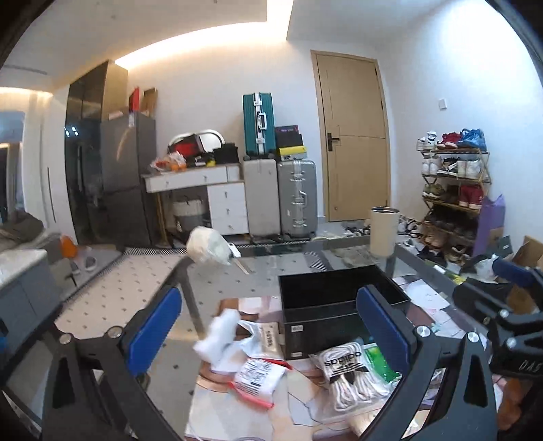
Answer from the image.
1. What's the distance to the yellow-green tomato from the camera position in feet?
I can't find the yellow-green tomato in this picture.
2. How far is pixel (x=96, y=151) from me, looking through this camera in feet?
approximately 5.4 feet
3. Taking 1 foot as the threshold, is the white barcode packet near (x=261, y=377) beyond it from the camera?
no
